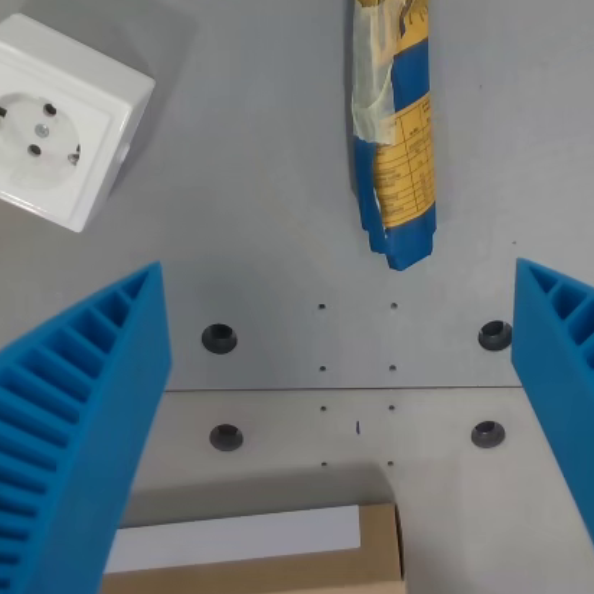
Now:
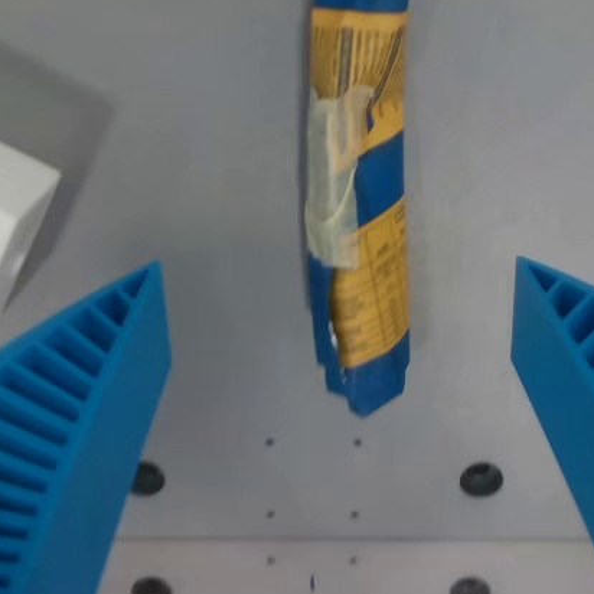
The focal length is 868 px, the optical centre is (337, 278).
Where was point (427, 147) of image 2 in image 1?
[447, 51]
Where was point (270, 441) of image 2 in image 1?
[320, 306]
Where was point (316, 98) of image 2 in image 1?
[360, 8]
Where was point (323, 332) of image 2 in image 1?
[367, 199]
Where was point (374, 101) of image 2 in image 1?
[405, 10]
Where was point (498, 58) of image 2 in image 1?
out of view
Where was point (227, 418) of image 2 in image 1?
[287, 286]
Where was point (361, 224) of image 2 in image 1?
[397, 109]
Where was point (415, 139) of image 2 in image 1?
[439, 44]
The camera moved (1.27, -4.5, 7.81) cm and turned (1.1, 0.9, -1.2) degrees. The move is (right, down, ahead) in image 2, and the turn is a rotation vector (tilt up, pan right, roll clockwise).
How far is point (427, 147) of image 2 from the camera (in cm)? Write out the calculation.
In image 1: (447, 51)
Lens distortion: small
Without the rotation = (447, 51) rotated by (-1.1, -0.9, 1.2) degrees = (437, 71)
Disparity in y = 71 - 147 = -76 px
Pixels from centre = 71 - 278 = -207 px
Depth = (focal length * move down - pixels from centre * move ahead) / disparity = (868 * (-4.5) - (-207) * 7.81) / (-76) = (-3906 - (-1616.67)) / (-76) = -2289.33 / (-76) = 30.1 cm
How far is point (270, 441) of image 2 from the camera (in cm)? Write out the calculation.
In image 1: (320, 306)
Lens distortion: small
Without the rotation = (320, 306) rotated by (-1.1, -0.9, 1.2) degrees = (306, 322)
Disparity in y = 322 - 441 = -119 px
Pixels from centre = 322 - 278 = 44 px
Depth = (focal length * move down - pixels from centre * move ahead) / disparity = (868 * (-4.5) - 44 * 7.81) / (-119) = (-3906 - 343.64) / (-119) = -4249.64 / (-119) = 35.7 cm
